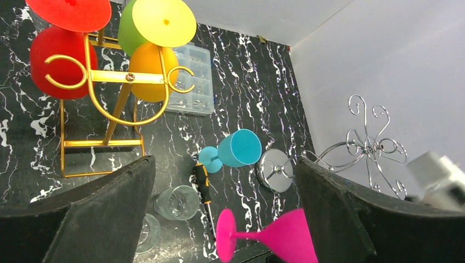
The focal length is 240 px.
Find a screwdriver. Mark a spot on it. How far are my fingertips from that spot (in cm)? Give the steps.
Where the fingertips would meet: pixel (224, 162), depth ~ 14.9 cm
Screwdriver: pixel (200, 172), depth ~ 60.7 cm
Ahead = object depth - fingertip depth = 60.7 - 14.9 = 45.8 cm
Right of the fingertips ~ -6.7 cm
Down from the fingertips ~ 8.2 cm
Straight-line distance = sqrt(ahead**2 + right**2 + down**2) = sqrt(45.8**2 + (-6.7)**2 + 8.2**2) = 47.0 cm
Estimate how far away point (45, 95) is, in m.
0.487
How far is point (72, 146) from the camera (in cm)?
44.9
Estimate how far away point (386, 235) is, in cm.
6.4
